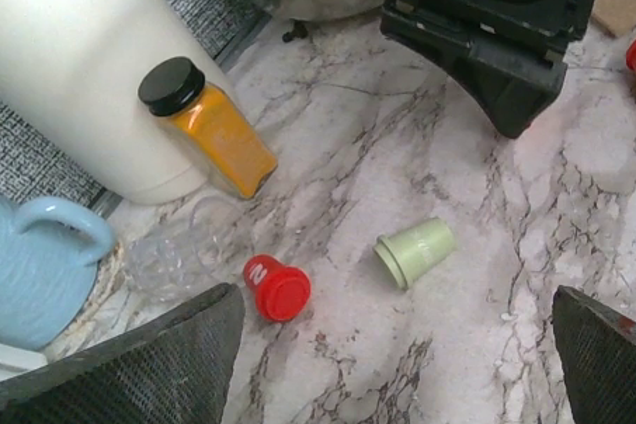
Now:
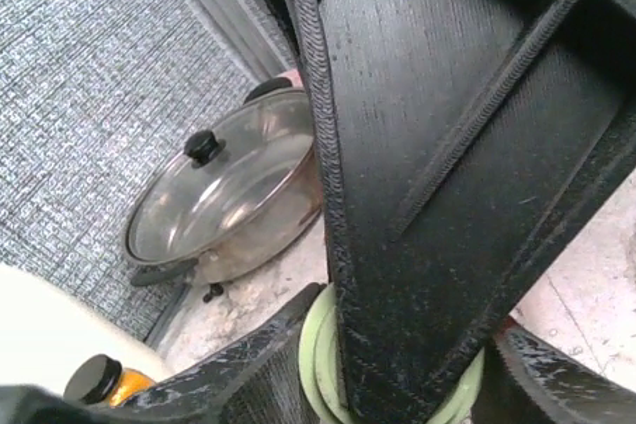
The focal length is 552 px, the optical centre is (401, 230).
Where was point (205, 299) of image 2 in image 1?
[285, 38]
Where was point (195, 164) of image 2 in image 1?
out of view
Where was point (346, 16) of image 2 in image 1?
out of view
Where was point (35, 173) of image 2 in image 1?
out of view
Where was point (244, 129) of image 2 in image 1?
out of view
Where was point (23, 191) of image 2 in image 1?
out of view
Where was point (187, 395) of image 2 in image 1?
on the gripper
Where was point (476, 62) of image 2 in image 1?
out of view
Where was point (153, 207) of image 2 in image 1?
out of view
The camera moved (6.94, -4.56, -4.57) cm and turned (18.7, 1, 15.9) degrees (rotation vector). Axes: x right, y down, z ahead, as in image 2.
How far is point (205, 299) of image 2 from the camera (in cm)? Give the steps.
In image 1: (285, 38)
Lens distortion: small
With the camera's turn undone = (285, 38) rotated by (-18.7, -1, -15.9) degrees = (259, 261)
Parallax in x = 259 - 205 = 54 px
Pixels from centre = 259 - 401 = -142 px
Depth = (focal length · move right - pixels from centre · move ahead) / parallax = (552 · 6.94 - (-142) · (-4.57)) / 54 = (3830.88 - 648.94) / 54 = 3181.94 / 54 = 58.9 cm
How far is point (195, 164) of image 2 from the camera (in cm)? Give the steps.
In image 1: out of view, so can't triangulate
Depth by eye ≈ 59.2 cm
